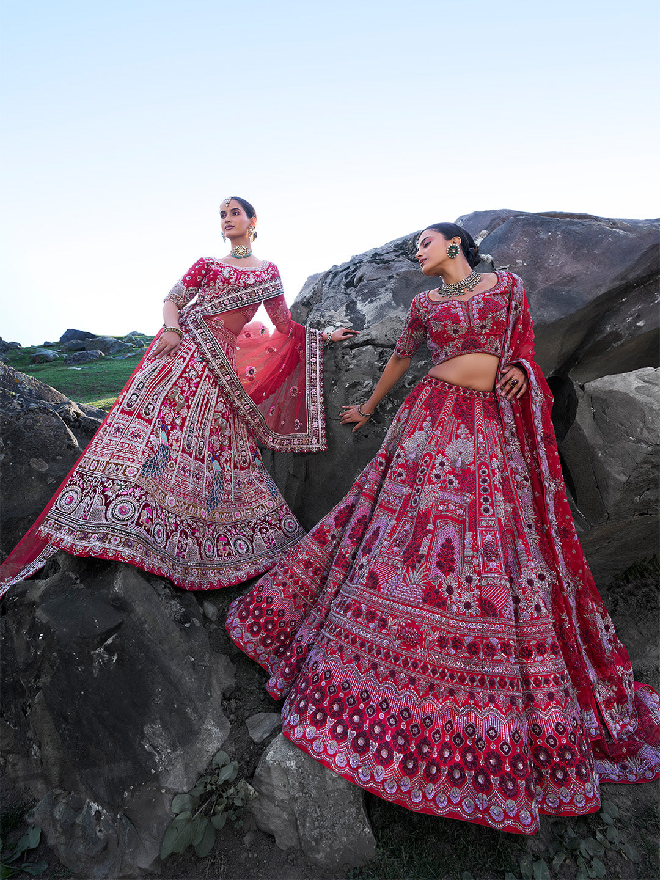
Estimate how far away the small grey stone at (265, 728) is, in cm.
269.9
